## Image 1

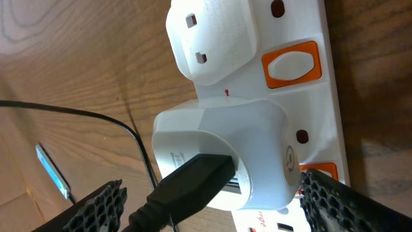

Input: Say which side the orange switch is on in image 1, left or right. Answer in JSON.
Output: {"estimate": "right"}
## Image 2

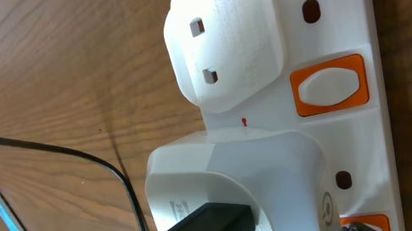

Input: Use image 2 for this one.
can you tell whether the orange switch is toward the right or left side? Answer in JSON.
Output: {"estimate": "right"}
